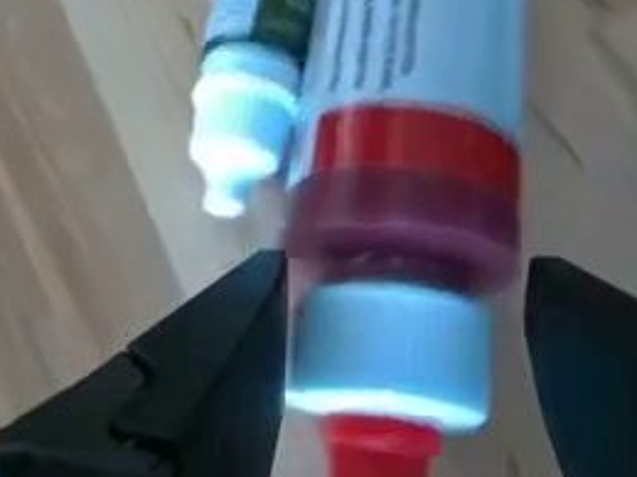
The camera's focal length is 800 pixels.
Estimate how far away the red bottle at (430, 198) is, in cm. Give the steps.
Physical size ≈ 3.0 cm
Edges: (292, 194), (516, 202)
Apparent size = √((516 - 292)² + (202 - 194)²) = 224 px
Depth = focal length · physical size / apparent size = 800 · 3.0 / 224 = 10.7 cm
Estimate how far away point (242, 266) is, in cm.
9.9
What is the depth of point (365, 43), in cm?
11.2
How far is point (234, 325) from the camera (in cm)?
8.0
